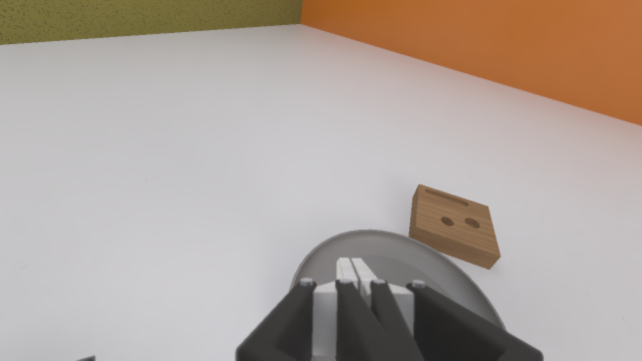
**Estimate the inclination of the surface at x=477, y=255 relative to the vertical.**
roughly 1 deg

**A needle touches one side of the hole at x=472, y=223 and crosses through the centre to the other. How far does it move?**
roughly 1.3 cm

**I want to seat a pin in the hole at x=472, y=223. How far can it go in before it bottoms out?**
roughly 0.6 cm

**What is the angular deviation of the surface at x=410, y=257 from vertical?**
roughly 58 deg

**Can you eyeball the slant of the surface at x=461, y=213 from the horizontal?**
roughly 1 deg

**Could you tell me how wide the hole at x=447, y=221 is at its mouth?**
roughly 1.1 cm

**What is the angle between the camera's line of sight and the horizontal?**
roughly 36 deg

